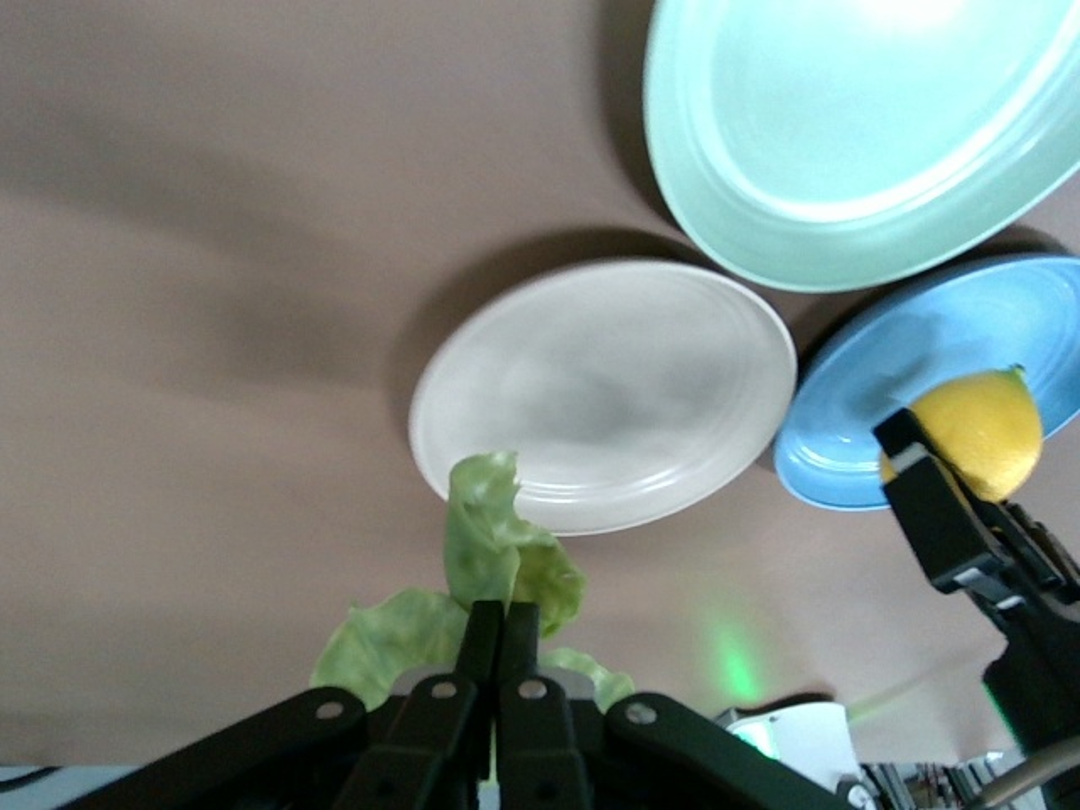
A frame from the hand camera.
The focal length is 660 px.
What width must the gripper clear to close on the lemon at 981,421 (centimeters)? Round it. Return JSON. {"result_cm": 5}
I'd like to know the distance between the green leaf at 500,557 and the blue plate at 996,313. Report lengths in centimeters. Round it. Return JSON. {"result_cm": 31}
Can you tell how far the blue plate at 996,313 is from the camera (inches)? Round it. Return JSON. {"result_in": 13}
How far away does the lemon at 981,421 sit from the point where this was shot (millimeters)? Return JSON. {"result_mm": 316}
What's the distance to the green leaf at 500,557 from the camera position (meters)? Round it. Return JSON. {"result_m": 0.16}
